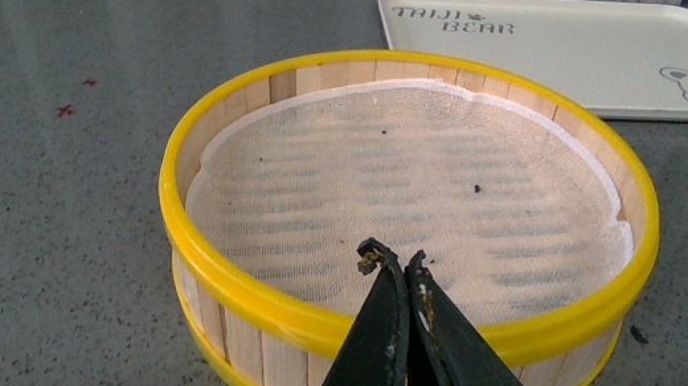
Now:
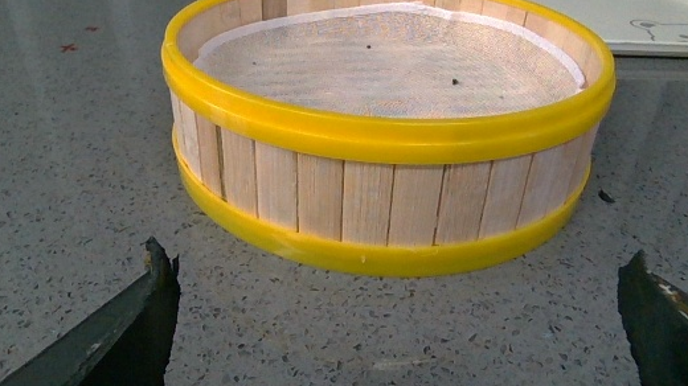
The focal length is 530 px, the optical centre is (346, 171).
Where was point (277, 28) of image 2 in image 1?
[285, 110]
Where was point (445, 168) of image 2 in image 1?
hidden
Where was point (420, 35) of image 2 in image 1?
[439, 114]
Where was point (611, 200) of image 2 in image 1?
[645, 339]
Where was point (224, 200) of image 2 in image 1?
[227, 362]
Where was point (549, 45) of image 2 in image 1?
[581, 148]
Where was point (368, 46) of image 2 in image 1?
[383, 131]
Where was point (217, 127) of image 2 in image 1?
[220, 304]
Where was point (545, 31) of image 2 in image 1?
[577, 130]
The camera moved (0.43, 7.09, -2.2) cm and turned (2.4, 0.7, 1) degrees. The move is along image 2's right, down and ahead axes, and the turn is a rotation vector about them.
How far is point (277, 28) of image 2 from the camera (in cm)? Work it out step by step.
In image 1: (285, 110)
Lens distortion: small
Without the rotation = (285, 110) rotated by (-2.4, -0.7, -1) degrees = (278, 133)
Disparity in y = 133 - 28 = 105 px
Pixels from centre = 133 - 171 = -38 px
Depth = (focal length × move down - pixels from centre × move ahead) / disparity = (530 × 7.09 - (-38) × (-2.2)) / 105 = (3757.7 - 83.6) / 105 = 3674.1 / 105 = 35.0 cm
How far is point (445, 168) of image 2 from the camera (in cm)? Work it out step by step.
In image 1: hidden, so can't triangulate
Depth ≈ 18.5 cm
